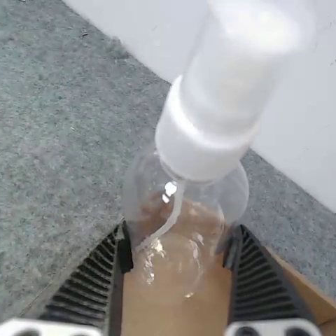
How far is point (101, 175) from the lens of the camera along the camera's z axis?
30.3cm

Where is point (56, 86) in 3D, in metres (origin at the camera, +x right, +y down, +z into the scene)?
(-0.127, -0.094, 0.370)

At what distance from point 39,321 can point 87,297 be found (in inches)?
0.59

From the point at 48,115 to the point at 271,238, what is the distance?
0.270 m

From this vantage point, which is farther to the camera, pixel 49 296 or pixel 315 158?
pixel 315 158

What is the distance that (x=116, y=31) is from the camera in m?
0.436

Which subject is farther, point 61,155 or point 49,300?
point 61,155

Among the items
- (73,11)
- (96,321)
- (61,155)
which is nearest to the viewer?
(96,321)

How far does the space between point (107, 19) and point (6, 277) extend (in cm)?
34.6

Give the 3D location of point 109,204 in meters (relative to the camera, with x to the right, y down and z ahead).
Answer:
(-0.052, 0.033, 0.283)

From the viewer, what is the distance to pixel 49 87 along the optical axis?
0.366 metres

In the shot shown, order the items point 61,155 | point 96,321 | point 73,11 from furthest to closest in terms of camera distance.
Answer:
point 73,11
point 61,155
point 96,321

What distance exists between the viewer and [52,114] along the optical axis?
1.127 ft

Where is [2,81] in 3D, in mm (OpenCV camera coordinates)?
(-182, -96, 359)

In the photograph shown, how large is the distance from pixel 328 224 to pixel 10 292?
33.6 centimetres

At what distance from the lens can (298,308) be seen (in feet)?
0.263

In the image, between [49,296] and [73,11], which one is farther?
[73,11]

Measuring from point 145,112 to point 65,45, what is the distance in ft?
0.476

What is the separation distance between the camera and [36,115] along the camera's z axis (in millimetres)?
338

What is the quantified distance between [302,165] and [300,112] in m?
0.070

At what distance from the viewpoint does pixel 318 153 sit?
37.1cm

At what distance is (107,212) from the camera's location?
277 millimetres

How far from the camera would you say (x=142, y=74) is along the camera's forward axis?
41.3 cm
